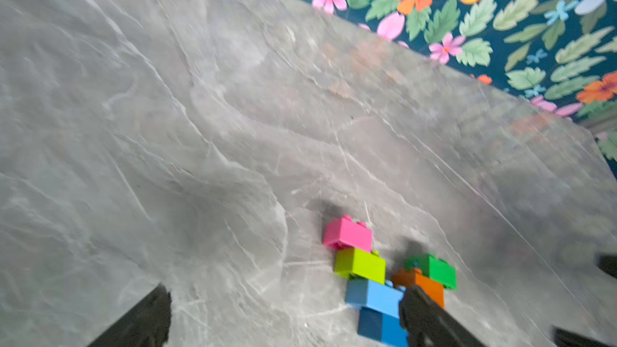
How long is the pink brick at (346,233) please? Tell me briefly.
Estimated 4.1 cm.

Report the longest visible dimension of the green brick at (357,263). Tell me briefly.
Maybe 4.2 cm.

